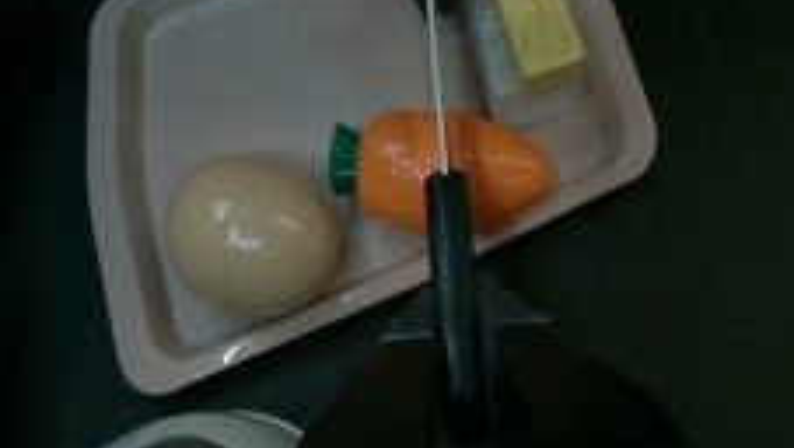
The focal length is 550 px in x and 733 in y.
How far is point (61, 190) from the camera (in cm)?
23.9
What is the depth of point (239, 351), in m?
0.205
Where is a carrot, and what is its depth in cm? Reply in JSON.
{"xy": [390, 166], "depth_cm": 20.6}
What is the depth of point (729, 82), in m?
0.250
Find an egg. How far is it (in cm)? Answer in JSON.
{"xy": [246, 236], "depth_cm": 19.2}
